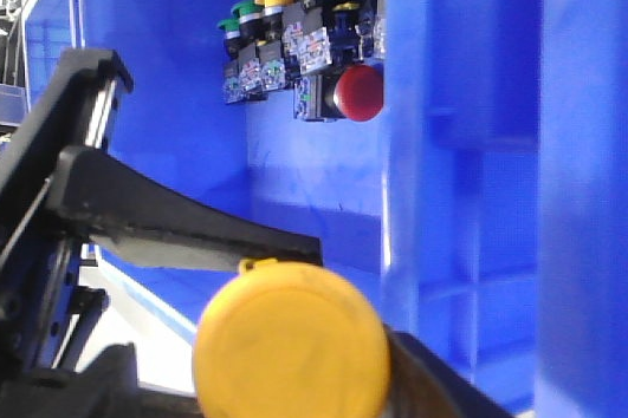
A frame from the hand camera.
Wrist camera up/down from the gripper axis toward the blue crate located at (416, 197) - Up.
